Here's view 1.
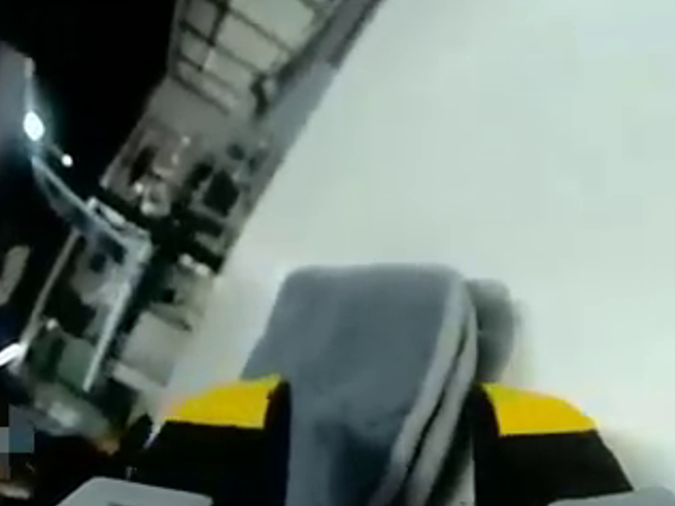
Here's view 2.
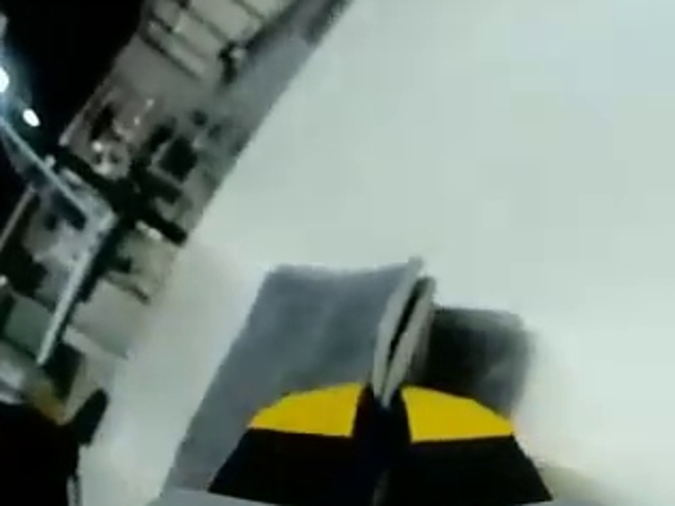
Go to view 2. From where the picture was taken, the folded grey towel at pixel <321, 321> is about 22cm away.
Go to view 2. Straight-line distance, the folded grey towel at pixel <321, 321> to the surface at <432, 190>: 9cm.
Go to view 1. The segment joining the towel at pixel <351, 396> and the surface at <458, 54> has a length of 28cm.
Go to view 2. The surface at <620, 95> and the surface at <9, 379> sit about 593cm from each other.
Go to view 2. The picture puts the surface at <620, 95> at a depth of 15cm.
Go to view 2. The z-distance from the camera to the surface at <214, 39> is 528cm.
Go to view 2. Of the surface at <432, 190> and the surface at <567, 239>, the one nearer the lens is the surface at <567, 239>.
